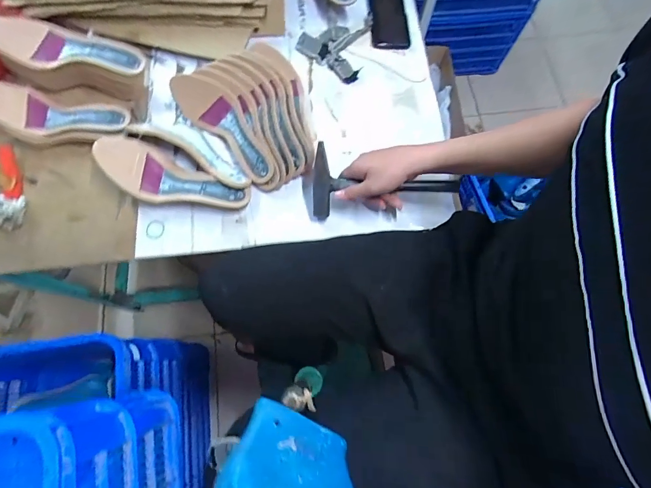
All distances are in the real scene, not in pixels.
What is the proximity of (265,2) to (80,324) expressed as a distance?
1436 mm

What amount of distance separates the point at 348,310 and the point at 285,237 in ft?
0.538

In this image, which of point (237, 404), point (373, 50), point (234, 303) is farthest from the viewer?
point (237, 404)

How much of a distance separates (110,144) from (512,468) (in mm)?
732

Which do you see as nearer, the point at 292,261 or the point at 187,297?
the point at 292,261

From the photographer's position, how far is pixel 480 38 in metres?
1.510

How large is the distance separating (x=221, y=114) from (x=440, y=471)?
2.119ft

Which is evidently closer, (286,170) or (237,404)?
(286,170)

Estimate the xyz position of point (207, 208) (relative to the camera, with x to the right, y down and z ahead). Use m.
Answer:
(-0.201, -0.060, 0.613)

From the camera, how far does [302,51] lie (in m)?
0.729

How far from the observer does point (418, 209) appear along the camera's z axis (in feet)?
2.017

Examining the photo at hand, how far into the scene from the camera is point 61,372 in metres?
0.914

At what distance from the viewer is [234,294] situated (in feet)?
1.767

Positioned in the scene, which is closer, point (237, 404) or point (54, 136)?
point (54, 136)

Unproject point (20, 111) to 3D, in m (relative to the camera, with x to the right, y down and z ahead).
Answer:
(-0.530, -0.229, 0.622)

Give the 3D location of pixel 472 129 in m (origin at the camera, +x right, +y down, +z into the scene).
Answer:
(0.680, -0.531, 1.655)

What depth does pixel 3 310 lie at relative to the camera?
135.2cm

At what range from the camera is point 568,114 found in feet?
1.495

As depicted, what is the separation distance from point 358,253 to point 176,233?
0.309 metres

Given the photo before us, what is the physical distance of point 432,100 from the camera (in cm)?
71.0

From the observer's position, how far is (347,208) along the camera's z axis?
0.617 m

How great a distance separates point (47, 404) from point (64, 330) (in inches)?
26.30

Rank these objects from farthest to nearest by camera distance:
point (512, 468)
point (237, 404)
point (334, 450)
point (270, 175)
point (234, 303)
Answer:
point (237, 404), point (270, 175), point (234, 303), point (512, 468), point (334, 450)
